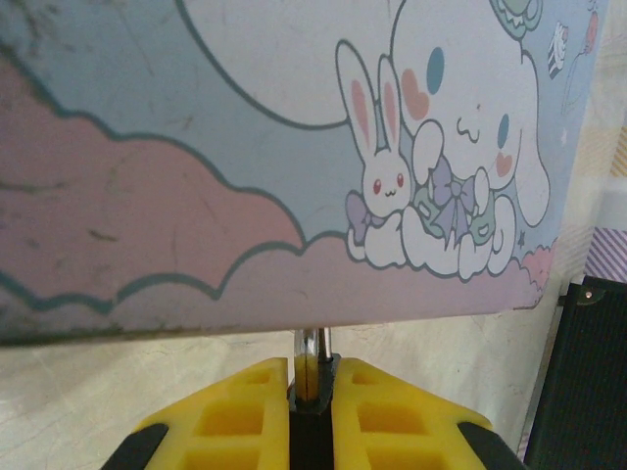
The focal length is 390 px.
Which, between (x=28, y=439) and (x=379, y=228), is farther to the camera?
(x=28, y=439)

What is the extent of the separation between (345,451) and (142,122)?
5.4cm

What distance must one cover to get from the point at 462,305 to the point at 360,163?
0.05m

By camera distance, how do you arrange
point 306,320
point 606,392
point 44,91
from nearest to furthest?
point 44,91 < point 306,320 < point 606,392

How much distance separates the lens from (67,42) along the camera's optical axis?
0.124 ft

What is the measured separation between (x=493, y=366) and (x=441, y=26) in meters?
0.36

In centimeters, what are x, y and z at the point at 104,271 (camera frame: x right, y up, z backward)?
(-2.3, -0.4, -4.3)

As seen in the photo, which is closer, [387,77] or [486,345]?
[387,77]

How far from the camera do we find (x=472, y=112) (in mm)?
80

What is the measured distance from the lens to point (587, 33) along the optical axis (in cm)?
11.2

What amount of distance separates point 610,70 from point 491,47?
54.1 cm

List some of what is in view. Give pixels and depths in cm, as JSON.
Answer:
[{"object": "shiny shackle", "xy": [312, 345], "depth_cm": 7.8}]

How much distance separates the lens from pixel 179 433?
0.06 meters

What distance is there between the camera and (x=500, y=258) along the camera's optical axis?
0.10 meters

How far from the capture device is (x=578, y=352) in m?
0.45

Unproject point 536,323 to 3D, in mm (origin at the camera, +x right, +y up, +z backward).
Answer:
(258, -98, -430)

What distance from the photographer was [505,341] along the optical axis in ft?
1.19

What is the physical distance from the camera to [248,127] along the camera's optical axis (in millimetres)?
50
